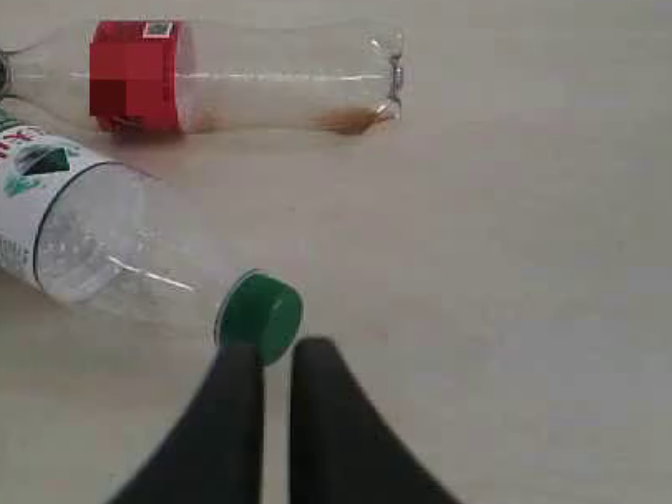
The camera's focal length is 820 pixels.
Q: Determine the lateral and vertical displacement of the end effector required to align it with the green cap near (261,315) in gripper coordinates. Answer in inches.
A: To center the green cap near (261,315) on the tool axis, the gripper moves 0.2 inches to the left and 3.1 inches down.
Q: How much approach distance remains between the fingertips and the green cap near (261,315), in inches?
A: 6.3 inches or so.
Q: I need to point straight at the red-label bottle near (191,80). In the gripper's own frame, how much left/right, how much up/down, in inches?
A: Move 1.7 inches to the left and 1.2 inches down.
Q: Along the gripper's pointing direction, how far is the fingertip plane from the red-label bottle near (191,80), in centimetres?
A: 32.9 centimetres from the fingertips.
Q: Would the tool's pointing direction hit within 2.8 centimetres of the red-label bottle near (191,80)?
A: nope
